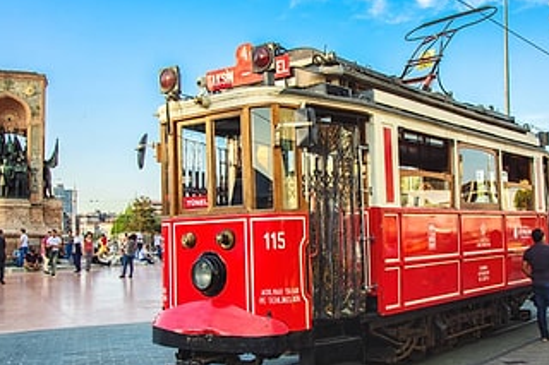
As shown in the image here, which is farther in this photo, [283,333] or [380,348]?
[380,348]

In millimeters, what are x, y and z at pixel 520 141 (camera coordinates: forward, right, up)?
(11040, 4193, 701)

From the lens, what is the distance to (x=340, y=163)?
23.7ft

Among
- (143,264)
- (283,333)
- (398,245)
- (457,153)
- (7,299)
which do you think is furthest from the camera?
(143,264)

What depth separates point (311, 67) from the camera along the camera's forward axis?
770cm

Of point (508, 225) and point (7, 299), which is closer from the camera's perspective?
point (508, 225)

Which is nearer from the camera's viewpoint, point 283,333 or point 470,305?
point 283,333

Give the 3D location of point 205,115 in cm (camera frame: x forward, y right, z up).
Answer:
(725, -74, 72)

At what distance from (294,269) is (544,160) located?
24.1 ft

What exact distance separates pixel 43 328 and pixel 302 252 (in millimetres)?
7713

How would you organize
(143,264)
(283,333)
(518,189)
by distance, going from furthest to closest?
(143,264), (518,189), (283,333)

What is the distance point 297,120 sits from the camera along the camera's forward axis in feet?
22.1

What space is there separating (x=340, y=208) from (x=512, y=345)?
4371mm

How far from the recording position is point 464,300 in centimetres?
906

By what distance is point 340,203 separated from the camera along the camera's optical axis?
7094 mm

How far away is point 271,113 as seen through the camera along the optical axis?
22.3 feet

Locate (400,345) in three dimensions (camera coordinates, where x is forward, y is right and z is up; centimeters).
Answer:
(797, 154, -198)

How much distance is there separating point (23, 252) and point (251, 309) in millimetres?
25911

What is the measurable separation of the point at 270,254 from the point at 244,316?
0.65 metres

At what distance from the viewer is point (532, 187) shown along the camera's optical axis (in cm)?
1145

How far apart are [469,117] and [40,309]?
424 inches

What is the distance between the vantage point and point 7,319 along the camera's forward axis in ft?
45.1

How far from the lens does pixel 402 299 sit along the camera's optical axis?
25.0 feet
